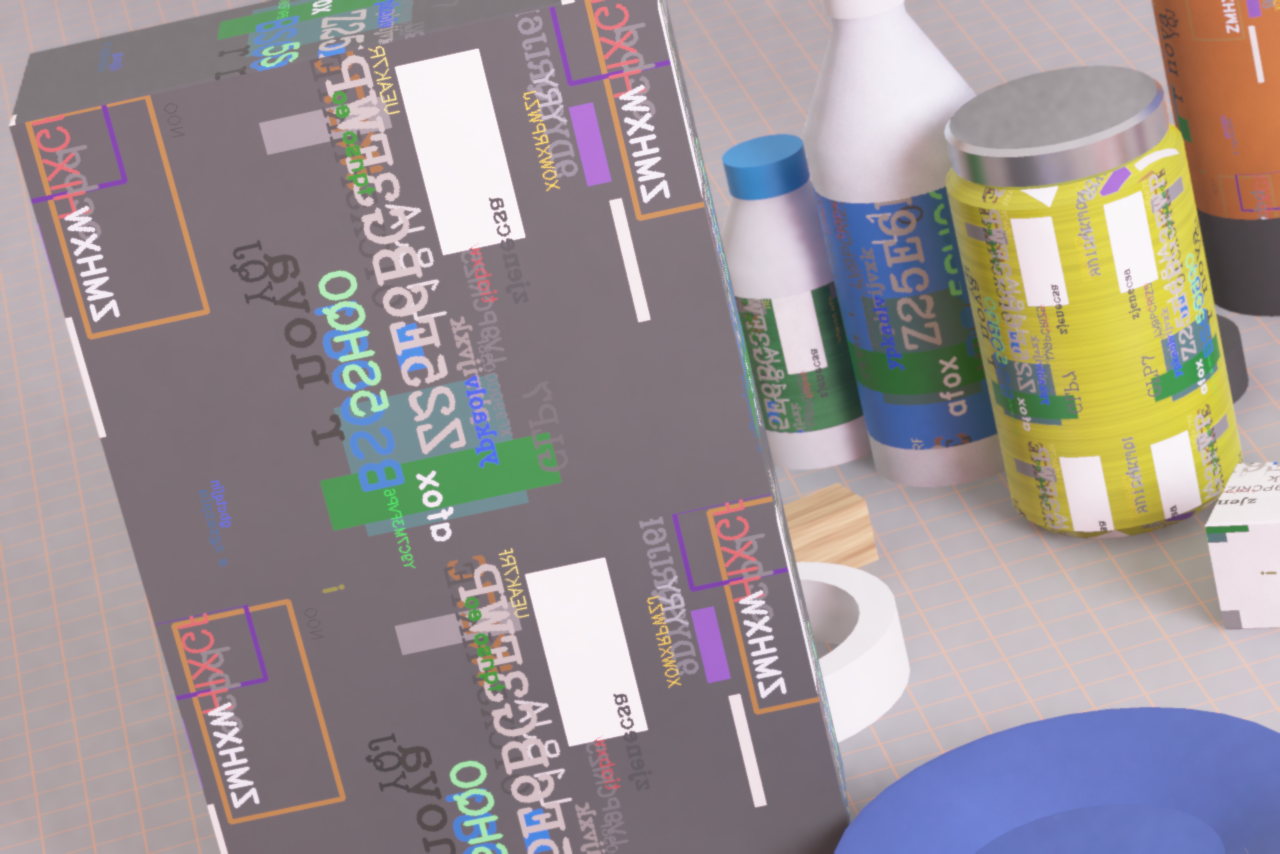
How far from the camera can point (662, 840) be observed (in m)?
1.489

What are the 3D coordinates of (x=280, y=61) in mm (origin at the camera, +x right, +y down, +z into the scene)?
(-104, -105, 1388)

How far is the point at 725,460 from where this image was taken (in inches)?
56.66

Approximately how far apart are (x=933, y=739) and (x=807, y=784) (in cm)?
8.4

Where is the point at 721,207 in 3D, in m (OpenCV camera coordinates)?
(0.034, -0.093, 2.030)

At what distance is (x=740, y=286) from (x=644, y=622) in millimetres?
307

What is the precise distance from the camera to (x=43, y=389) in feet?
6.598

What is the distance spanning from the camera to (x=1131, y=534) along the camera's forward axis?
165.7 cm

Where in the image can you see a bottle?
(790, 307)

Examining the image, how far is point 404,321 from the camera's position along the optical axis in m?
1.419

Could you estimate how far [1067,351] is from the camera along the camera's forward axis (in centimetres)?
162.6

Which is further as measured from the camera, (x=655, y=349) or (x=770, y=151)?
(x=770, y=151)

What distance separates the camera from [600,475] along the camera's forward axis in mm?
1440

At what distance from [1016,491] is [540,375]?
11.71 inches

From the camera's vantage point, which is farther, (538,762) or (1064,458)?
(1064,458)

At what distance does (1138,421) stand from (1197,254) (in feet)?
0.198

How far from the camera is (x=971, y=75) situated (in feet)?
6.918
